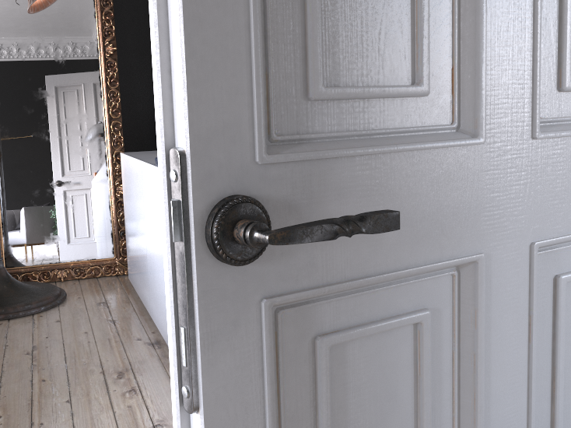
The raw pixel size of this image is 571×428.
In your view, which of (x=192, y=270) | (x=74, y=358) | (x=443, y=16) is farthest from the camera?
(x=74, y=358)

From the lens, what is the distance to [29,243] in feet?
15.1

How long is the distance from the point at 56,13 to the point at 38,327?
2205 millimetres

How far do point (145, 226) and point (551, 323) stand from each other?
2715 mm

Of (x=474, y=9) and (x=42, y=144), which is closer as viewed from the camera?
(x=474, y=9)

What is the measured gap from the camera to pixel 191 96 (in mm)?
721

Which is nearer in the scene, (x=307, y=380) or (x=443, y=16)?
(x=307, y=380)

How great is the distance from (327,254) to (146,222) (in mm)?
2798

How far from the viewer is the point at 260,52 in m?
0.76

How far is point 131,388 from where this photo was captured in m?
2.83

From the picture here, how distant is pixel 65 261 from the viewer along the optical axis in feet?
15.4

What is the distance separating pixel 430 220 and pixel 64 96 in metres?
4.16

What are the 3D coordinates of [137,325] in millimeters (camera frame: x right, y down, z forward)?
(-796, 600, 3672)

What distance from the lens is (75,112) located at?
4.68m

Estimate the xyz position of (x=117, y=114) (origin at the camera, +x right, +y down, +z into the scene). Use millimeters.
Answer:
(-1179, -703, 4780)

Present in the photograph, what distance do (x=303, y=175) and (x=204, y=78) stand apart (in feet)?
0.56

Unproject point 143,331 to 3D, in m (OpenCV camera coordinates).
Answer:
(-0.74, 0.61, 3.56)

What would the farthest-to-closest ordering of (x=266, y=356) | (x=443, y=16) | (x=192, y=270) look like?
(x=443, y=16)
(x=266, y=356)
(x=192, y=270)

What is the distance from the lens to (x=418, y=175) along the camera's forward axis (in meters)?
0.92

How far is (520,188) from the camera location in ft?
3.44

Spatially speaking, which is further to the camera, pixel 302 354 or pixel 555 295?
pixel 555 295

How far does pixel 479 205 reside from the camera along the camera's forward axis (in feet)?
3.28

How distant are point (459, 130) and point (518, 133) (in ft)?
0.35
